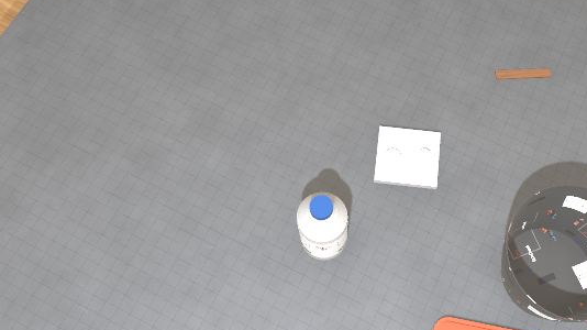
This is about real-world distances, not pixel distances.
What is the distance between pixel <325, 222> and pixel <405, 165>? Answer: 21.1 centimeters
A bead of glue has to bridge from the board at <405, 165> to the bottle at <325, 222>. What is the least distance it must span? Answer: 7.8 centimeters
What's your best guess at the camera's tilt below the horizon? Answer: 70 deg
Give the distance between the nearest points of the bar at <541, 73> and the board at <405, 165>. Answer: 13.7 centimeters
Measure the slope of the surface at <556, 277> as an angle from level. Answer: 0 deg
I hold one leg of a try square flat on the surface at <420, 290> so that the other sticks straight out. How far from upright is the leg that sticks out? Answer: 0 deg
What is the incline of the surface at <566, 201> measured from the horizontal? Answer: 82 deg
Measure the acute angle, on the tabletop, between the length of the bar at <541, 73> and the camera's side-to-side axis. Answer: 1 deg
